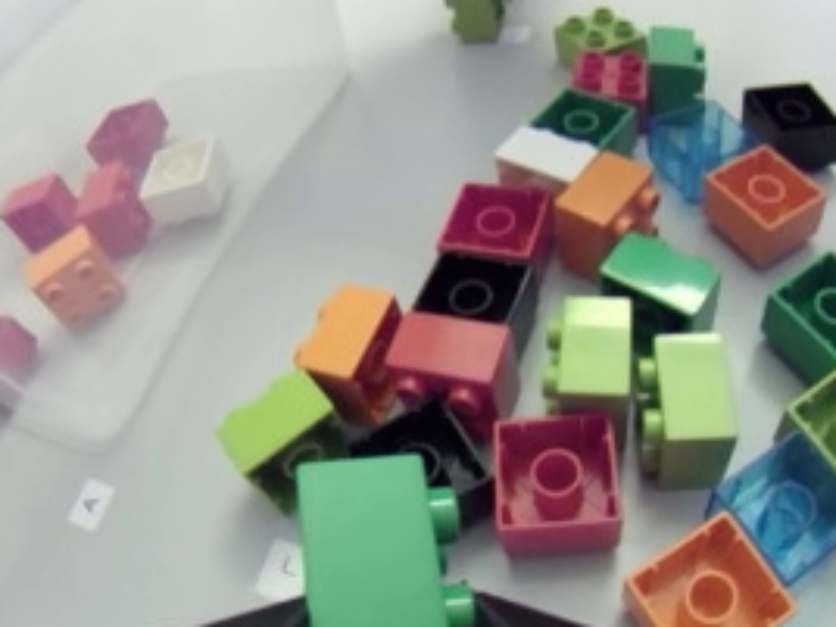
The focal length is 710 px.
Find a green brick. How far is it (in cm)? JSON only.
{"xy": [379, 556], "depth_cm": 10.2}
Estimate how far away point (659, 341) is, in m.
0.177
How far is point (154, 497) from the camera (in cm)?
23.2
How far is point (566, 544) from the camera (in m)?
0.181
